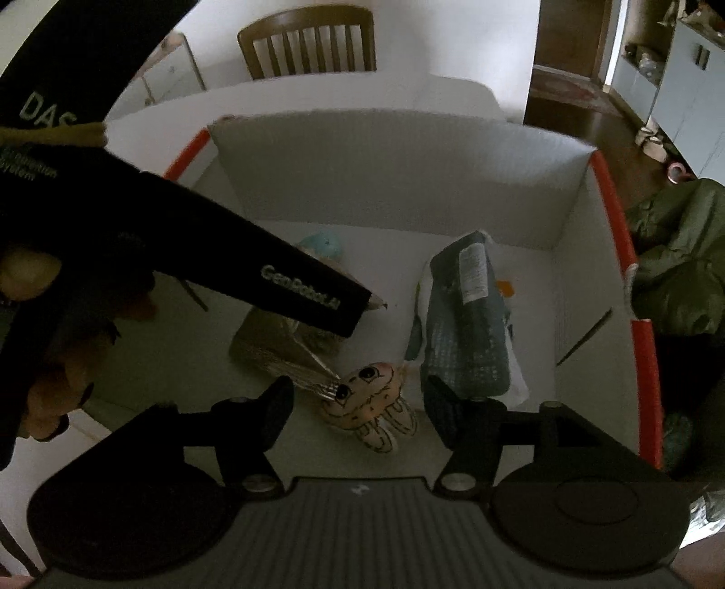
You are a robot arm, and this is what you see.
From the lens, pixel (464, 168) is about 20.8 centimeters away.
The scene depth at pixel (91, 436) is 21.0 centimeters.
Looking through the camera, pixel (550, 229) is about 22.6 centimeters away.
distance from pixel (597, 329) to pixel (91, 436) is roughly 38.0 centimeters
Straight-line distance, pixel (595, 305) to pixel (631, 337): 4.7 centimeters.
With pixel (595, 305) set to zero depth, pixel (271, 98) sits at 28.4 centimeters.
For pixel (597, 329) versus pixel (631, 337), closer to the camera is pixel (631, 337).
The distance of pixel (271, 98) from pixel (550, 229) is about 43.5 centimeters.
